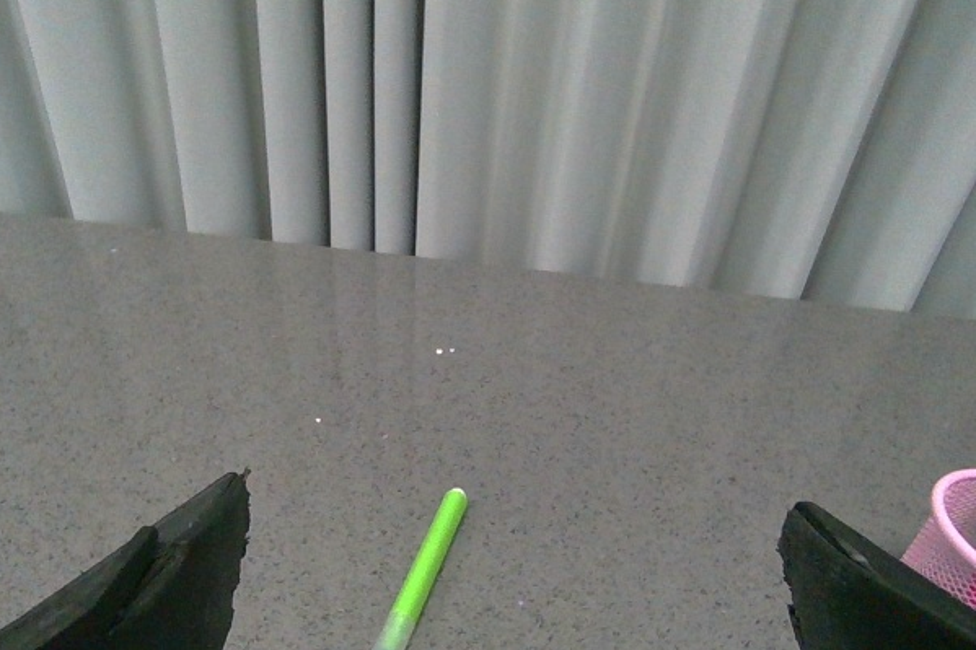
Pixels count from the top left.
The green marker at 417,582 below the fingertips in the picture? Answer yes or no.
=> Yes.
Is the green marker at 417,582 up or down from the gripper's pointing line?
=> In the gripper's frame, pointing straight at the green marker at 417,582 requires the gripper to move down.
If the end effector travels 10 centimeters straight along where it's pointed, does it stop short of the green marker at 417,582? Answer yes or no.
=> Yes.
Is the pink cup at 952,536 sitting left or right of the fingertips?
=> Horizontally, the pink cup at 952,536 is offset from the gripper to the right.
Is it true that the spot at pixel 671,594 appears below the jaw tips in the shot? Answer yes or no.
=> Yes.
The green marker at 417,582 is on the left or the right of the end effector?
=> The side of the gripper that the green marker at 417,582 is on is the left.
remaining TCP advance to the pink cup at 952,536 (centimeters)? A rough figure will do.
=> To be level with the pink cup at 952,536, the gripper must still advance 14 centimeters.
